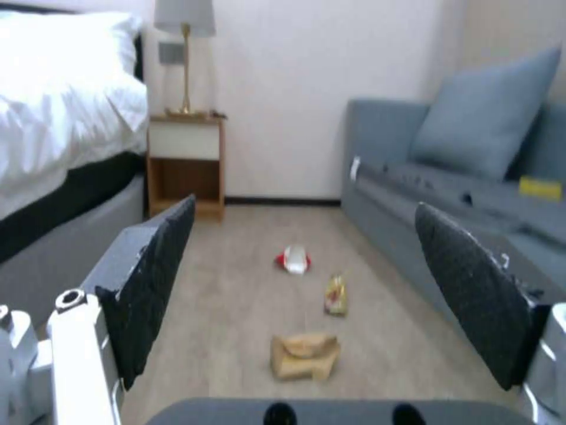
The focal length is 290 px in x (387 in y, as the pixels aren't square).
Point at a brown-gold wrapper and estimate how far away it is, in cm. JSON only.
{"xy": [335, 295], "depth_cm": 103.9}
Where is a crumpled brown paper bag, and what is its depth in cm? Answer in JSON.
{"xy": [303, 356], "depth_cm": 73.8}
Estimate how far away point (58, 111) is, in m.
0.767
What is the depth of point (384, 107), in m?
1.851
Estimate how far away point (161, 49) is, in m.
1.754
